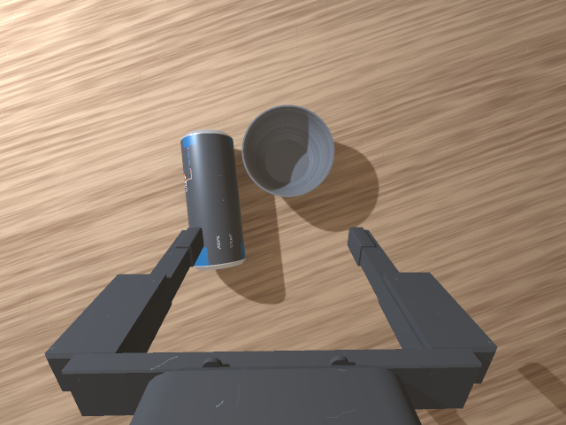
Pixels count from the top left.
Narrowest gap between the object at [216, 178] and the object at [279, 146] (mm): 12
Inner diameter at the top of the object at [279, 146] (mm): 88
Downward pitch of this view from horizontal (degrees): 88
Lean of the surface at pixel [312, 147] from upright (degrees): 35
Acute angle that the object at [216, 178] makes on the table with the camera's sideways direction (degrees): 83
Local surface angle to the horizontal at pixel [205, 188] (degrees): 1
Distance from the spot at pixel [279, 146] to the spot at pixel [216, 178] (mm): 89
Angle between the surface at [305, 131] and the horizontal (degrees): 60
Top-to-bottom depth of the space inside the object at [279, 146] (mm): 43
